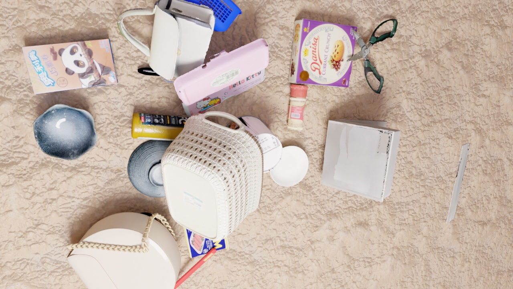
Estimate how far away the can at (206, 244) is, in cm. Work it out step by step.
Edge pixels: (186, 243), (228, 243)
True size ≈ 9.7 cm
Size in pixels = 228 - 186 = 42 px
Focal length ≈ 370 px
Distance = focal length × true size / size in pixels = 370 × 9.7 / 42 = 85.5 cm
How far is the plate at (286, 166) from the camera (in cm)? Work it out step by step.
Edge pixels: (301, 148), (280, 185)
True size ≈ 10.6 cm
Size in pixels = √((301 - 280)² + (185 - 148)²) = 43 px
Distance = focal length × true size / size in pixels = 370 × 10.6 / 43 = 91.2 cm
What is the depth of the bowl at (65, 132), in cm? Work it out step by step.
Edge pixels: (33, 131), (96, 132)
True size ≈ 12.2 cm
Size in pixels = √((96 - 33)² + (132 - 131)²) = 63 px
Distance = focal length × true size / size in pixels = 370 × 12.2 / 63 = 71.7 cm
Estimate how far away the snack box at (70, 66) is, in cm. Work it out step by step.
Edge pixels: (28, 70), (113, 59)
True size ≈ 16.6 cm
Size in pixels = √((113 - 28)² + (70 - 59)²) = 86 px
Distance = focal length × true size / size in pixels = 370 × 16.6 / 86 = 71.4 cm
